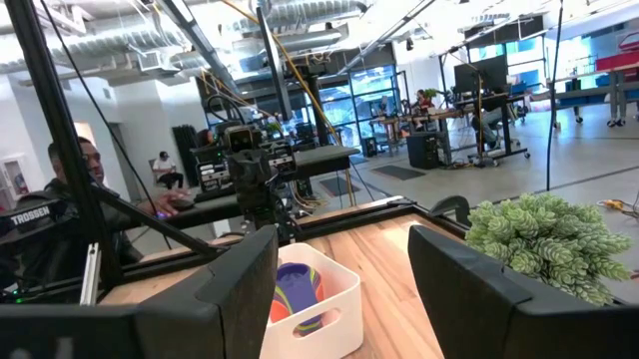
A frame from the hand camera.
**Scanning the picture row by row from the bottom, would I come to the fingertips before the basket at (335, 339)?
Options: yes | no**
no

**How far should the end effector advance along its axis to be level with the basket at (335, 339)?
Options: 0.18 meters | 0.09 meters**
0.18 meters

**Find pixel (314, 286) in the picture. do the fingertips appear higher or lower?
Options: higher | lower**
higher

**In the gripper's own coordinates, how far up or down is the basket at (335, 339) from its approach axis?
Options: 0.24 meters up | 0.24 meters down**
0.24 meters down

